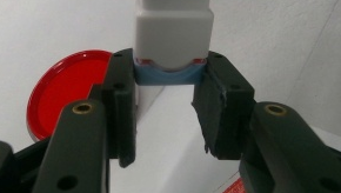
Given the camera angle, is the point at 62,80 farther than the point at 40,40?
No

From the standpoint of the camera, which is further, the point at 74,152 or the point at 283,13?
the point at 283,13

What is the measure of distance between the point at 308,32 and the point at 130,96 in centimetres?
14.1

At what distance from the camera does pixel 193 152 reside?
0.464 feet

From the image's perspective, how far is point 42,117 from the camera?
0.161 meters

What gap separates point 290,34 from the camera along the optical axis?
0.173 meters

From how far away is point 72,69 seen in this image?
17.9 centimetres

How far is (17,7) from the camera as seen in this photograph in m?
0.271

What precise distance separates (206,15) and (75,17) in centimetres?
18.3

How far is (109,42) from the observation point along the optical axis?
20.5 centimetres

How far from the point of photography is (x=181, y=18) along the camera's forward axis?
0.093 metres

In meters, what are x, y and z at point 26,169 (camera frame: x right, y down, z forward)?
(-0.040, 0.020, 0.067)

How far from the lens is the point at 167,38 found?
9.7 cm

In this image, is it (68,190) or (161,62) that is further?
(161,62)

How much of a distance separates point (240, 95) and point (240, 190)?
0.064 meters

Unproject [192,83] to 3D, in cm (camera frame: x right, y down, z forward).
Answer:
(0.9, -0.6, 11.0)

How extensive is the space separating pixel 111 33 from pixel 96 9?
4.1 centimetres
